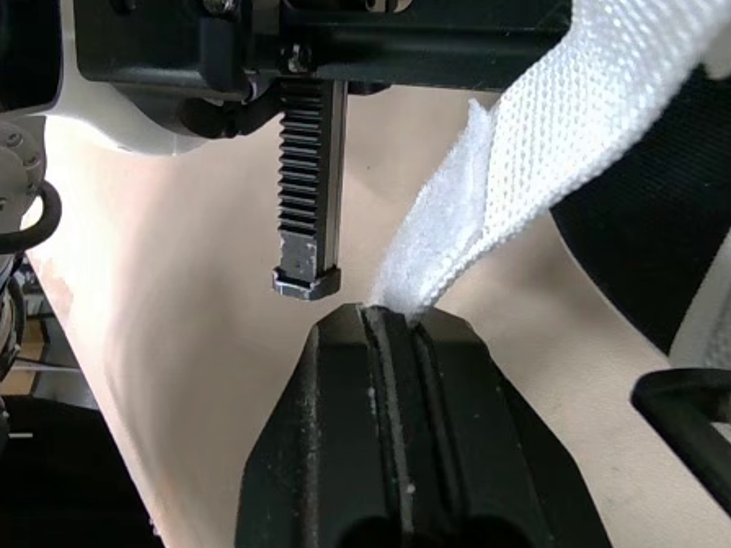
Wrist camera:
Judging by depth only, is the surface at (x=431, y=320) nearer to the viewer than the surface at (x=188, y=126)?
Answer:
yes
Distance of the surface at (x=327, y=388) from the lens? Report lengths in cm.
Answer:
6.8
Please report the distance between the lens and the surface at (x=336, y=271). Report lengths in cm.
Answer:
13.9
What's the as-the-crow-flies distance from the surface at (x=431, y=320) to the surface at (x=287, y=10)? Report lengths in cm.
Answer:
5.0
